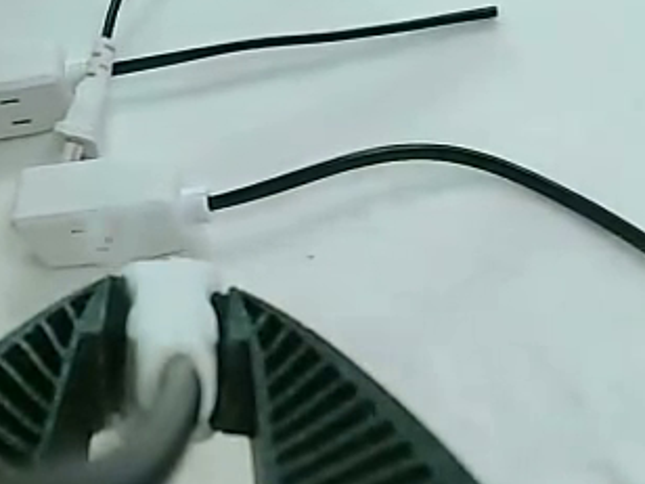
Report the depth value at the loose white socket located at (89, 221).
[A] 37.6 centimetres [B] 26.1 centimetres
B
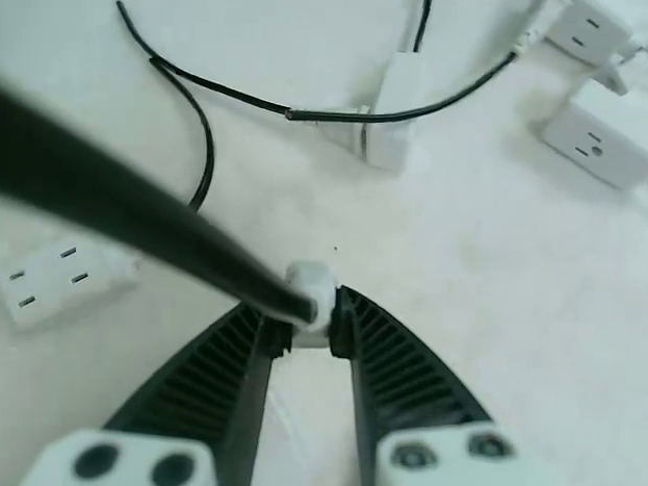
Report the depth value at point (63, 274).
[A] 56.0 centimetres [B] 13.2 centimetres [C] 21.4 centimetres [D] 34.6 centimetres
C
